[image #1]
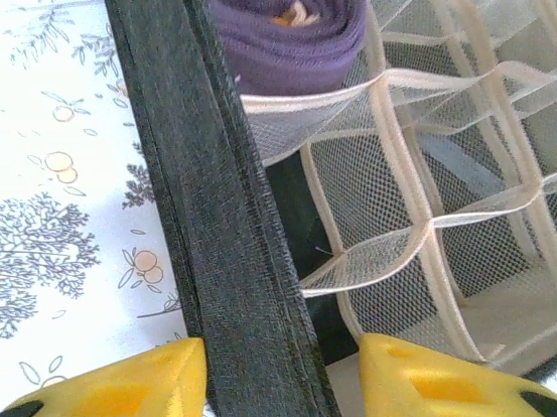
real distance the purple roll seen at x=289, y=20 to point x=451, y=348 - 14 centimeters
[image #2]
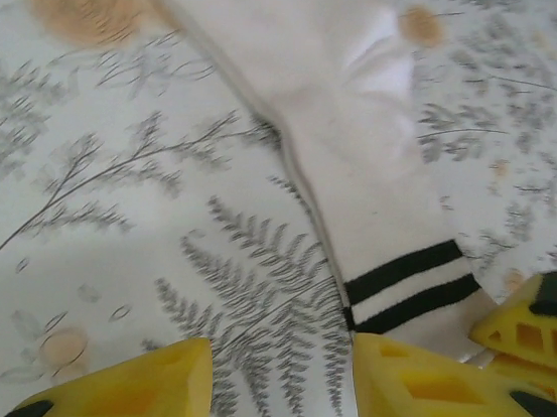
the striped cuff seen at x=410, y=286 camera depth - 18 centimeters
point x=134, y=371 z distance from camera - 7 centimeters
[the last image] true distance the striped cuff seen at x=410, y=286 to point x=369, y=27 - 14 centimeters
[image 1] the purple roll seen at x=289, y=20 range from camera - 15 centimeters
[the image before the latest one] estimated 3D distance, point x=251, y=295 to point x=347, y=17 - 10 centimeters
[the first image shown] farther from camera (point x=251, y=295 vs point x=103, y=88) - point x=103, y=88
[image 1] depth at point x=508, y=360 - 14 centimeters
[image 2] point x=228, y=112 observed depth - 17 centimeters
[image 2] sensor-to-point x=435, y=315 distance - 18 centimeters
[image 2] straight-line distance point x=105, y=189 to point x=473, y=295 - 17 centimeters
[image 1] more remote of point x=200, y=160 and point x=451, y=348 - point x=451, y=348
